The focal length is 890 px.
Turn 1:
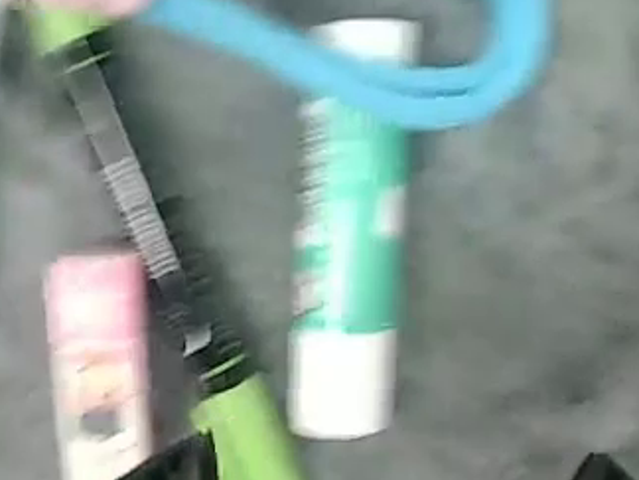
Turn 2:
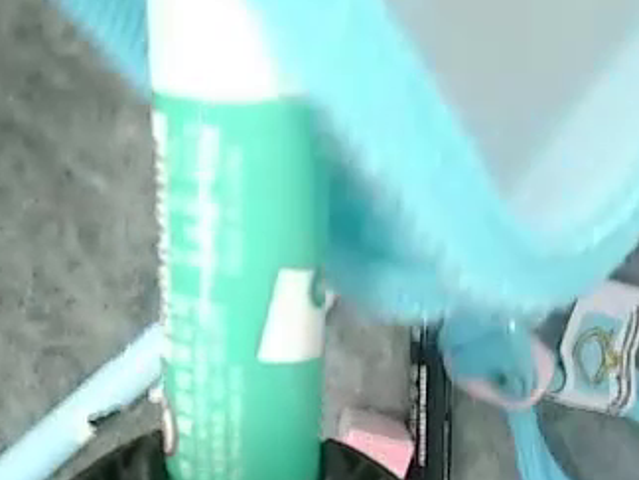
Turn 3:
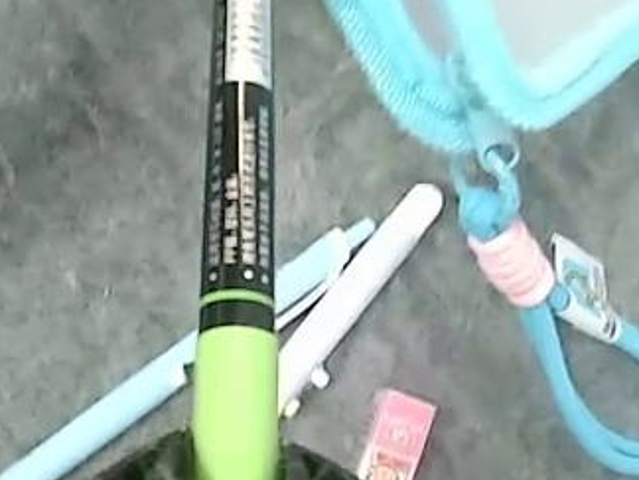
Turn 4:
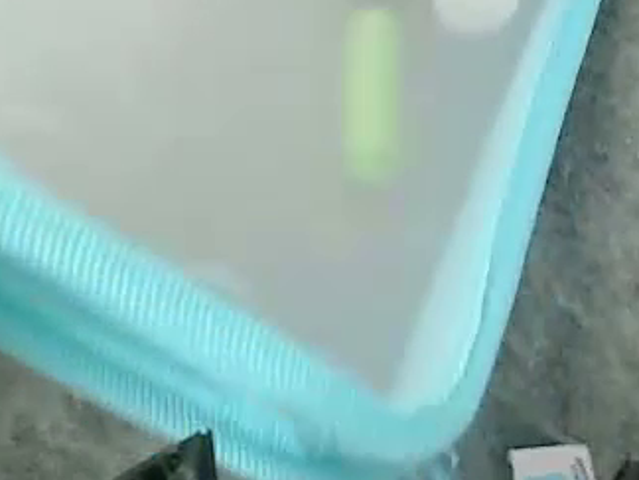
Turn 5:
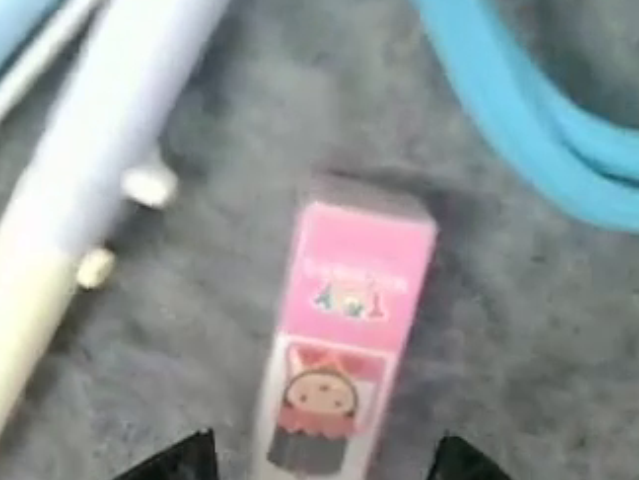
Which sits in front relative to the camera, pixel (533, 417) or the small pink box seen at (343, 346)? The small pink box seen at (343, 346).
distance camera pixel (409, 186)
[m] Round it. Maybe 0.12 metres.
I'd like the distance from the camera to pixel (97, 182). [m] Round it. It's 0.11 metres away.
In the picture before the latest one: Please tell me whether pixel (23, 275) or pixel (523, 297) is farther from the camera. Pixel (523, 297) is deeper.
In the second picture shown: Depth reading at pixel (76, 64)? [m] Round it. Looks like 0.20 metres.
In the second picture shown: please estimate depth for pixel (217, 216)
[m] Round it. Pixel (217, 216) sits about 0.10 metres away.
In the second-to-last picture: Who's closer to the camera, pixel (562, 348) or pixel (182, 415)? Looks like pixel (182, 415).
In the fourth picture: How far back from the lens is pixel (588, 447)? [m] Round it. About 0.24 metres from the camera.
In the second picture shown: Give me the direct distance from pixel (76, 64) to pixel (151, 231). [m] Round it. Approximately 0.04 metres.
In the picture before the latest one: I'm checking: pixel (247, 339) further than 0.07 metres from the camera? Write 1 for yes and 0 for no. 1
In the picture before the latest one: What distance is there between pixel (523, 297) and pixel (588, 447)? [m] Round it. Approximately 0.05 metres.
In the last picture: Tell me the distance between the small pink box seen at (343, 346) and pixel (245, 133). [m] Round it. The distance is about 0.03 metres.
